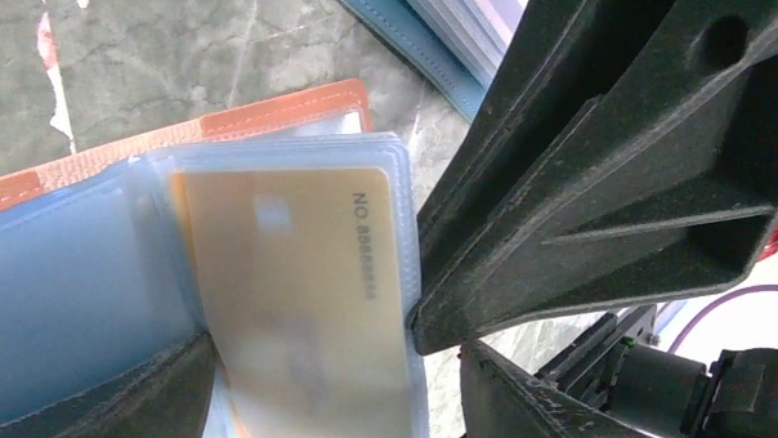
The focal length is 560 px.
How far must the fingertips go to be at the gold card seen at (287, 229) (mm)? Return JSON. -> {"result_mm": 41}
